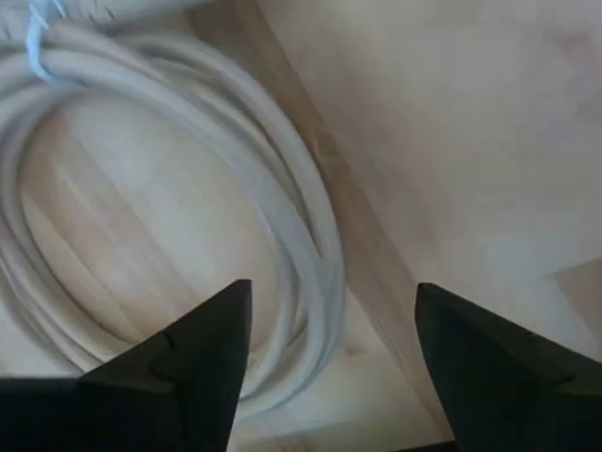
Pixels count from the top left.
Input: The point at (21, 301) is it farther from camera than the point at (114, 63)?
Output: yes
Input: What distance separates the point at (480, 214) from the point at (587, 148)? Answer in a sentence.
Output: Measured point to point, the point at (480, 214) and the point at (587, 148) are 30 millimeters apart.
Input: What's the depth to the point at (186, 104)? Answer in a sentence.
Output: The point at (186, 104) lies at roughly 108 millimeters from the camera.
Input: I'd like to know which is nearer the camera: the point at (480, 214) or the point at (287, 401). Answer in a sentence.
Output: Of the two, the point at (480, 214) and the point at (287, 401), the one nearest the camera is the point at (480, 214).
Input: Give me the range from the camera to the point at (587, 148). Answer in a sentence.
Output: In camera coordinates, the point at (587, 148) has a depth of 104 millimeters.
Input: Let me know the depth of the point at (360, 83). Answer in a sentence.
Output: Relative to the camera, the point at (360, 83) sits at a depth of 109 millimeters.
